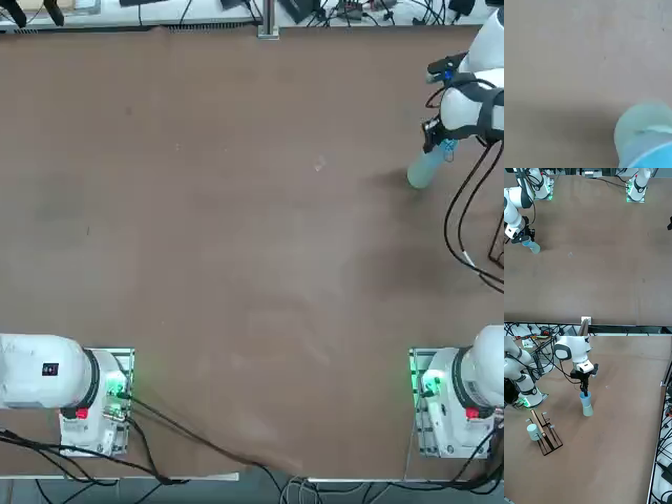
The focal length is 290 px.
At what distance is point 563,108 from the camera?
1.014ft

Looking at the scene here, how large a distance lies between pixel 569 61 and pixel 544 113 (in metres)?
0.06

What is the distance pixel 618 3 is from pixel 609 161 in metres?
0.17

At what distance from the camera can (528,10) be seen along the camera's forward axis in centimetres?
30.9

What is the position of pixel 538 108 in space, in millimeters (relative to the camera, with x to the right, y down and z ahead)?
(-51, 26, 313)

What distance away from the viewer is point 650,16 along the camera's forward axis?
11.49 inches

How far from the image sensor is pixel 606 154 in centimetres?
30.5

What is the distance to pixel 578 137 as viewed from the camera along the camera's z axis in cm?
30.9

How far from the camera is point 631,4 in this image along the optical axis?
0.29m

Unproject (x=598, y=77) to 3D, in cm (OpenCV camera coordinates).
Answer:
(1.2, -0.7, 30.2)

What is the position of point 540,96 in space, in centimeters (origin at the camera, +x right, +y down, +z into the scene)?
(-4.9, 1.4, 31.2)

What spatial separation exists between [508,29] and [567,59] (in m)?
0.07

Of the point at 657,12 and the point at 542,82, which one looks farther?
the point at 542,82

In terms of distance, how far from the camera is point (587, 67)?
30.3 centimetres

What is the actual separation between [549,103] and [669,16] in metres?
0.15

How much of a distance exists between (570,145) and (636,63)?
0.370ft

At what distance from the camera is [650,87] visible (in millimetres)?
295

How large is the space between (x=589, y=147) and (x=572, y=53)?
0.10m

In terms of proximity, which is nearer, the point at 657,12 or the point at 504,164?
the point at 657,12

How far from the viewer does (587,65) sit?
0.30m
